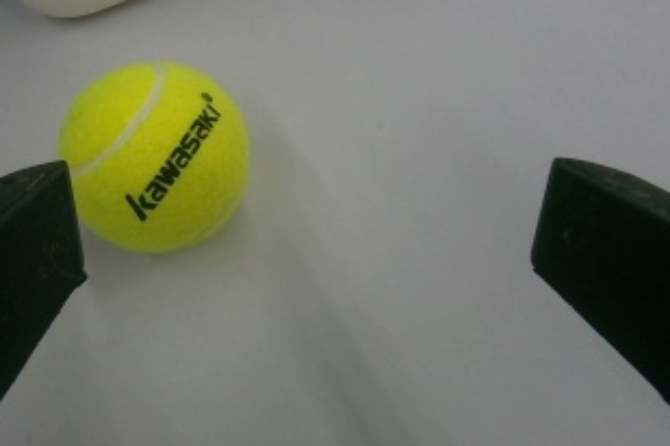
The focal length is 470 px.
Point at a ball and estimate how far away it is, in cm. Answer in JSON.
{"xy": [152, 156], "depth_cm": 13.9}
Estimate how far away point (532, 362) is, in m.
0.168
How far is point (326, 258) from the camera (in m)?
0.186
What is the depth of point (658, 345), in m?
0.068
